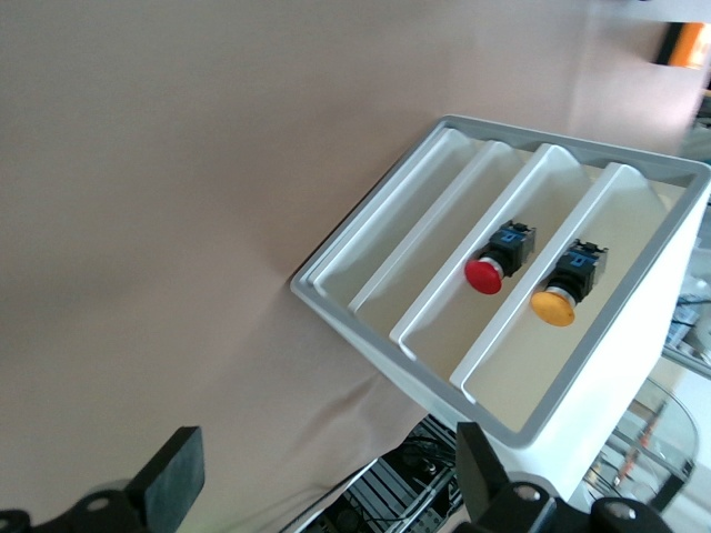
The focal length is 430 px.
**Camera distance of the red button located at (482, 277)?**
392 mm

